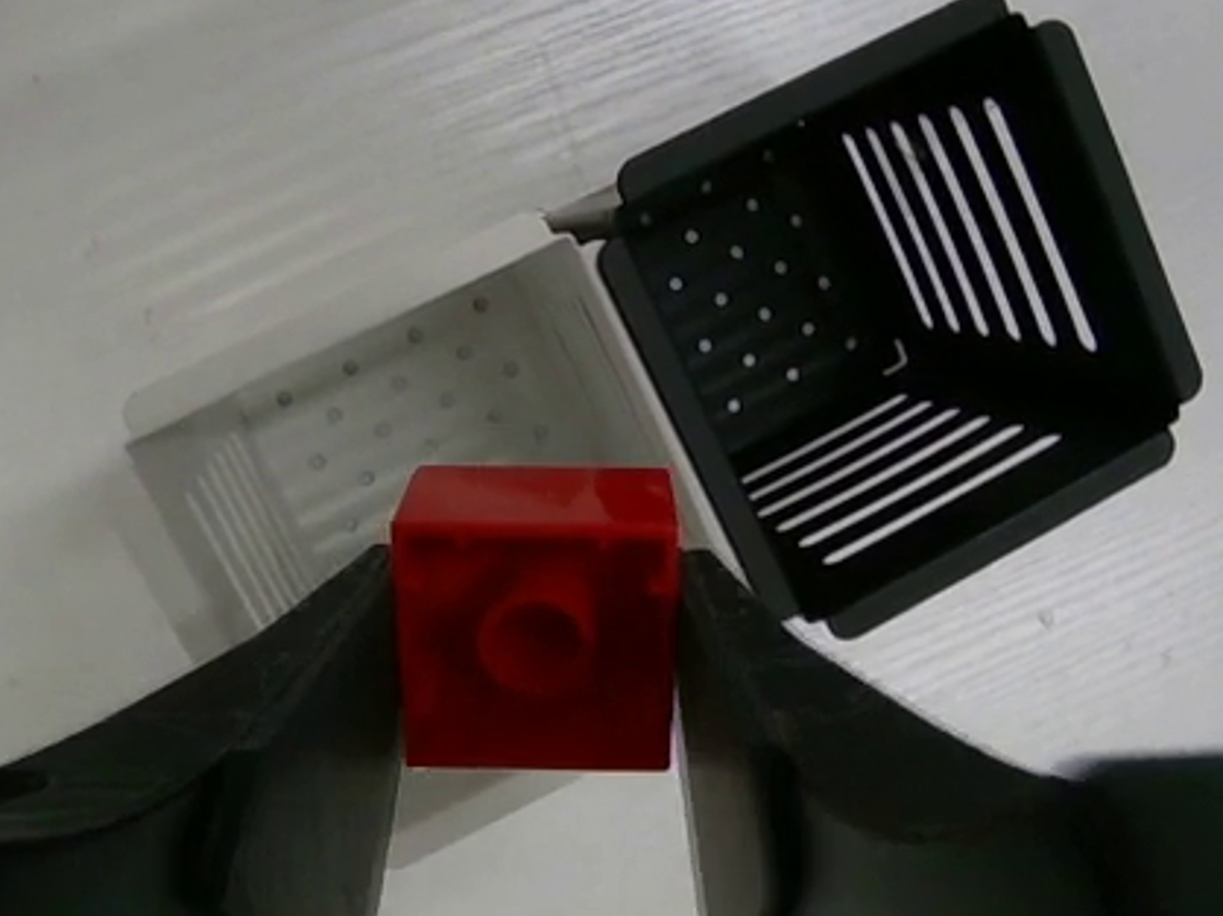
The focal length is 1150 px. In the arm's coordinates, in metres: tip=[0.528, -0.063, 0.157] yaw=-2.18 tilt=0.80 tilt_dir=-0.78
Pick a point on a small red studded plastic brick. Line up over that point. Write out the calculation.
Small red studded plastic brick: at (533, 572)
Where the gripper would land: (534, 568)
Offset right in the image: about -0.003 m
Offset up in the image: about 0.004 m
Image right, in the arm's axes = (cos(yaw), sin(yaw)) = (cos(-2.18), sin(-2.18)) = (-0.572, -0.820)
Image up, in the arm's axes = (-sin(yaw), cos(yaw)) = (0.820, -0.572)
Move = offset right * image right + offset up * image up = -0.003 * (-0.572, -0.820) + 0.004 * (0.820, -0.572) = (0.005, 0.000) m
Goal = tip + move = (0.528, -0.063) + (0.005, 0.000) = (0.533, -0.063) m
Length of the move = sqrt(0.005^2 + 0.000^2) = 0.005 m
Lined up before moving (within 0.02 m)? 0.005 < 0.02, so yes
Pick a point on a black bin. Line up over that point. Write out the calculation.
Black bin: at (885, 282)
Where the gripper would land: (534, 568)
Offset right in the image: about 0.104 m
Offset up in the image: about 0.041 m
Image right, in the arm's axes = (cos(yaw), sin(yaw)) = (cos(-2.18), sin(-2.18)) = (-0.572, -0.820)
Image up, in the arm's axes = (-sin(yaw), cos(yaw)) = (0.820, -0.572)
Move = offset right * image right + offset up * image up = 0.104 * (-0.572, -0.820) + 0.041 * (0.820, -0.572) = (-0.026, -0.109) m
Goal = tip + move = (0.528, -0.063) + (-0.026, -0.109) = (0.502, -0.172) m
Length of the move = sqrt((-0.026)^2 + (-0.109)^2) = 0.112 m
Lined up before moving (within 0.02 m)? 0.112 >= 0.02, so no
